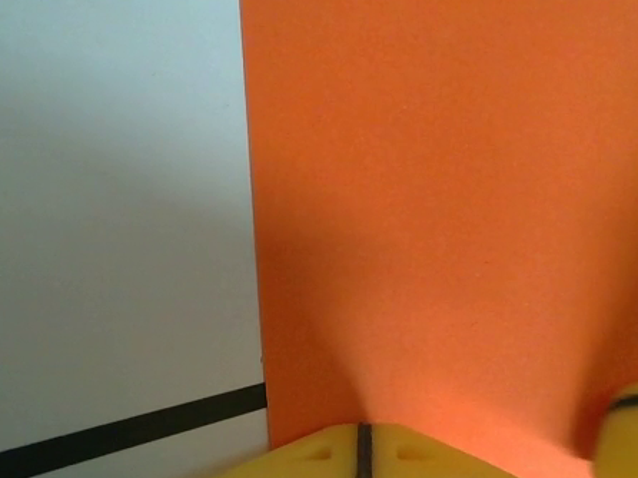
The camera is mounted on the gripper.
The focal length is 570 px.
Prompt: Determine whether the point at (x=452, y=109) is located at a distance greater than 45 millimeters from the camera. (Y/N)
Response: Y.

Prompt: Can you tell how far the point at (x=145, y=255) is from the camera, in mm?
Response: Relative to the camera, the point at (x=145, y=255) sits at a depth of 71 millimeters.

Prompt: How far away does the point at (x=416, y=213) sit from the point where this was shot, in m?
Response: From the lens, the point at (x=416, y=213) is about 0.094 meters away.

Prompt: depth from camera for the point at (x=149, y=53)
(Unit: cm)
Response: Looking through the camera, the point at (x=149, y=53) is about 6.8 centimeters away.

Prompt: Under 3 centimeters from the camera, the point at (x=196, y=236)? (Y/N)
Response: N.

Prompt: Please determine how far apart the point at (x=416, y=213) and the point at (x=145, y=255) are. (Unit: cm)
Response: The segment joining the point at (x=416, y=213) and the point at (x=145, y=255) has a length of 4.5 centimeters.

